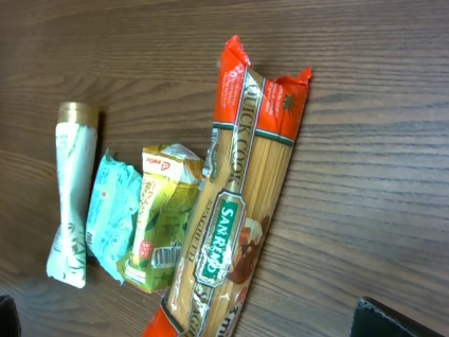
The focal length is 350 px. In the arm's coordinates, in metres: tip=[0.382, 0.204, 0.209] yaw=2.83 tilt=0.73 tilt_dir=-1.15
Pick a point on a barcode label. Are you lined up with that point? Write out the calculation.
Barcode label: pixel (166, 254)
Spot straight below the gripper: (322, 253)
Offset right in the picture: about -0.134 m
Offset up in the picture: about -0.005 m
Picture right, in the arm's axes = (cos(yaw), sin(yaw)) = (cos(2.83), sin(2.83)) = (-0.952, 0.307)
Picture up, in the arm's axes = (-sin(yaw), cos(yaw)) = (-0.307, -0.952)
Move = offset right * picture right + offset up * picture up = -0.134 * (-0.952, 0.307) + (-0.005) * (-0.307, -0.952) = (0.129, -0.036) m
Goal = tip + move = (0.382, 0.204) + (0.129, -0.036) = (0.511, 0.168) m
Distance to move = sqrt(0.129^2 + (-0.036)^2) = 0.134 m
Lined up (within 0.02 m)? 0.134 >= 0.02, so no
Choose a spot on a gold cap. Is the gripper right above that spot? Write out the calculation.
Gold cap: pixel (78, 112)
Spot straight below the gripper: (322, 253)
Offset right in the picture: about -0.255 m
Offset up in the picture: about 0.151 m
Picture right, in the arm's axes = (cos(yaw), sin(yaw)) = (cos(2.83), sin(2.83)) = (-0.952, 0.307)
Picture up, in the arm's axes = (-sin(yaw), cos(yaw)) = (-0.307, -0.952)
Move = offset right * picture right + offset up * picture up = -0.255 * (-0.952, 0.307) + 0.151 * (-0.307, -0.952) = (0.196, -0.222) m
Goal = tip + move = (0.382, 0.204) + (0.196, -0.222) = (0.578, -0.018) m
Distance to move = sqrt(0.196^2 + (-0.222)^2) = 0.296 m
Lined up (within 0.02 m)? 0.296 >= 0.02, so no
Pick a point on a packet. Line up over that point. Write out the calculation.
Packet: pixel (171, 164)
Spot straight below the gripper: (322, 253)
Offset right in the picture: about -0.116 m
Offset up in the picture: about 0.076 m
Picture right, in the arm's axes = (cos(yaw), sin(yaw)) = (cos(2.83), sin(2.83)) = (-0.952, 0.307)
Picture up, in the arm's axes = (-sin(yaw), cos(yaw)) = (-0.307, -0.952)
Move = offset right * picture right + offset up * picture up = -0.116 * (-0.952, 0.307) + 0.076 * (-0.307, -0.952) = (0.087, -0.108) m
Goal = tip + move = (0.382, 0.204) + (0.087, -0.108) = (0.469, 0.096) m
Distance to move = sqrt(0.087^2 + (-0.108)^2) = 0.139 m
Lined up to begin with (within 0.02 m)? 0.139 >= 0.02, so no
